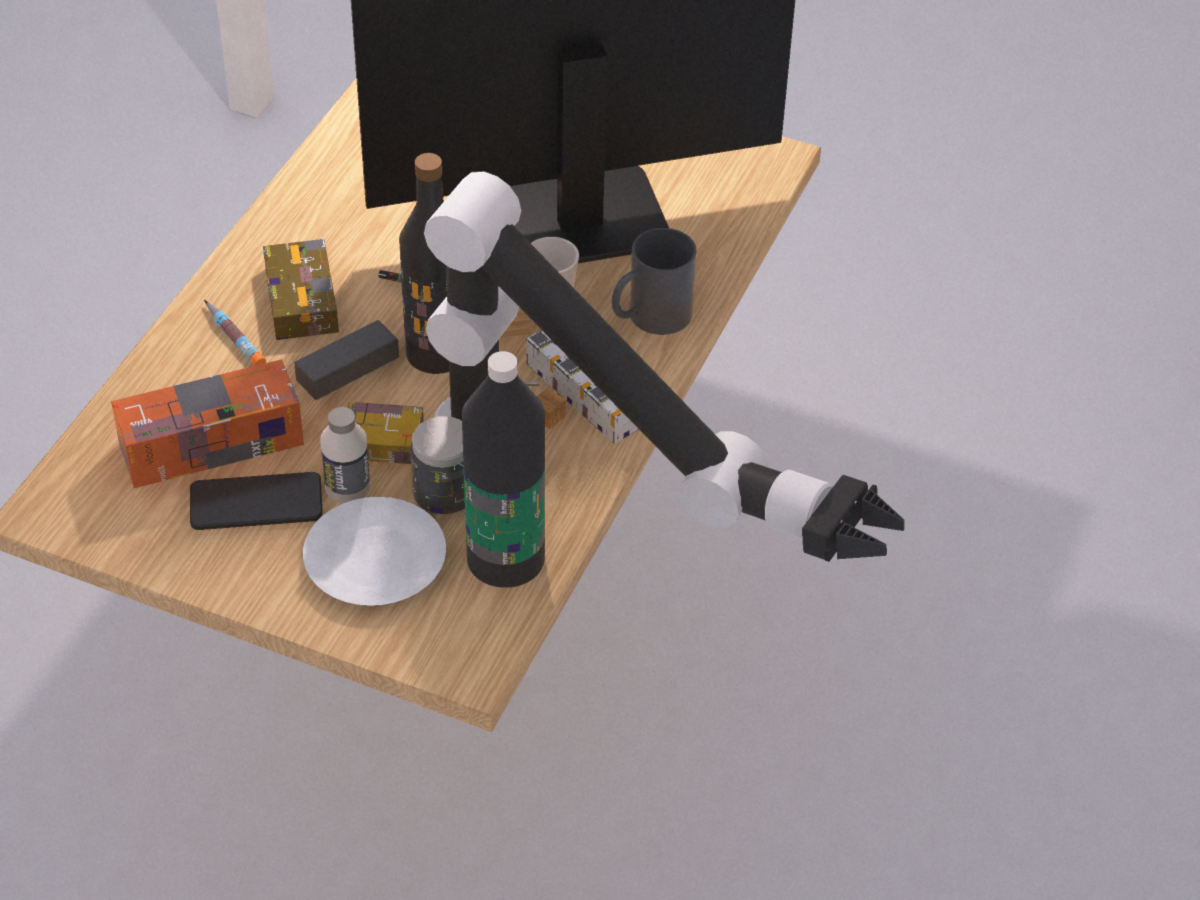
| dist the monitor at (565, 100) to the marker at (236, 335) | 49cm |
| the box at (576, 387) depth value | 273cm |
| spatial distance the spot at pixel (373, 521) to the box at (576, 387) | 30cm |
